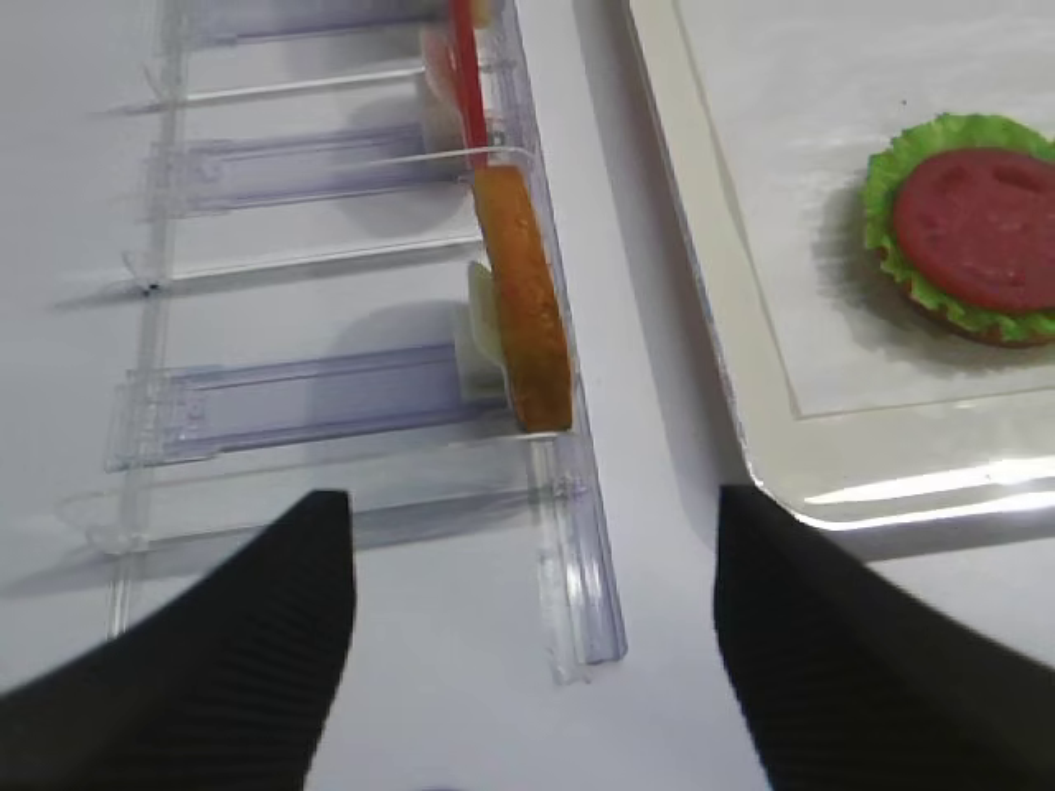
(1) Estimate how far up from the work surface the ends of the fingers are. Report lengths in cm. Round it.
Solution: The drop is 18cm.
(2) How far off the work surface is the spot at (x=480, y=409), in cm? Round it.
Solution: It's 0cm up.
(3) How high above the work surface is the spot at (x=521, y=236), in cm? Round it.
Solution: It's 10cm up.
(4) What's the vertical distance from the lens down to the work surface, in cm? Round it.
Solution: It's 30cm up.
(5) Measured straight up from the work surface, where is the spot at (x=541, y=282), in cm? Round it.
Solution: Its height is 10cm.
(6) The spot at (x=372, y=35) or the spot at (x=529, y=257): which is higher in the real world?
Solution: It's the spot at (x=529, y=257).
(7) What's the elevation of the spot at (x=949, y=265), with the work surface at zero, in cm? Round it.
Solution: It's 3cm up.
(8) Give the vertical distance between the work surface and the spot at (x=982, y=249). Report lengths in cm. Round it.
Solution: It's 3cm up.
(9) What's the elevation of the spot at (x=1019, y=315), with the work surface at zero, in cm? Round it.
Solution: It's 3cm up.
